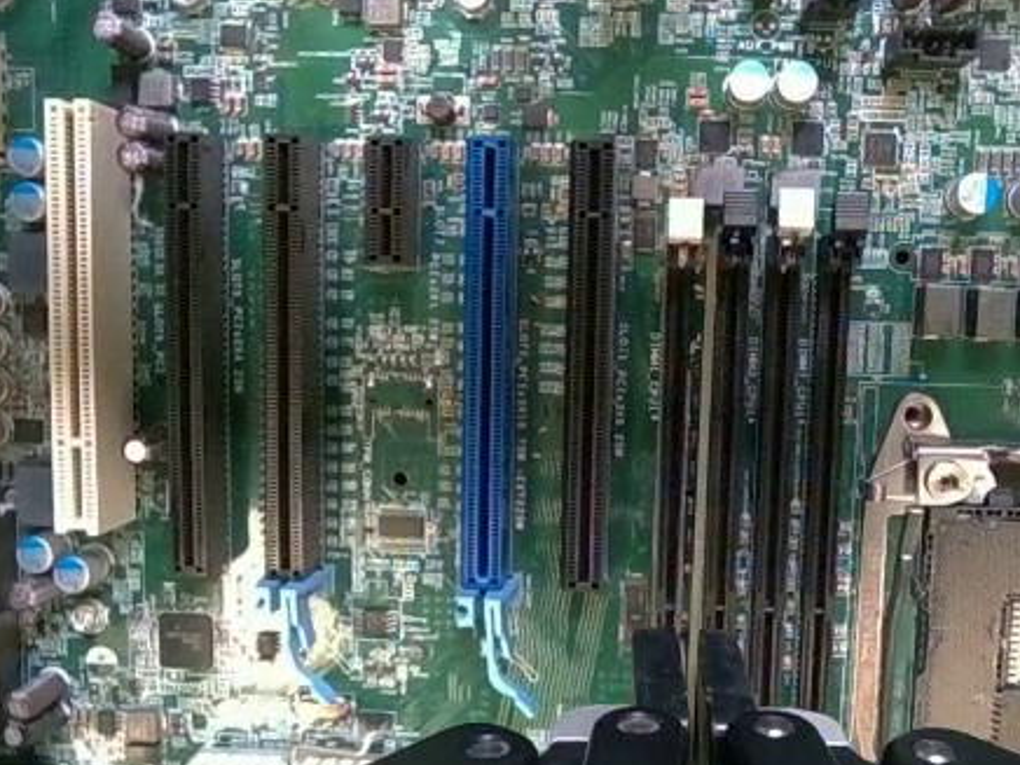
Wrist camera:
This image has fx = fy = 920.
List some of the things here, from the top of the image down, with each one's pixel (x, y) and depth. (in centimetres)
silver capacitor: [134, 43], 18.2 cm
black expansion slot: [291, 164], 17.7 cm
black expansion slot: [391, 188], 18.1 cm
white plastic connector: [684, 214], 17.1 cm
black expansion slot: [593, 221], 18.0 cm
black expansion slot: [195, 237], 18.0 cm
black memory slot: [841, 253], 17.5 cm
white expansion slot: [90, 265], 17.7 cm
black memory slot: [681, 270], 18.3 cm
black memory slot: [733, 281], 18.3 cm
black memory slot: [775, 415], 18.6 cm
silver capacitor: [92, 564], 19.0 cm
blue expansion slot: [487, 588], 18.5 cm
silver capacitor: [50, 686], 19.5 cm

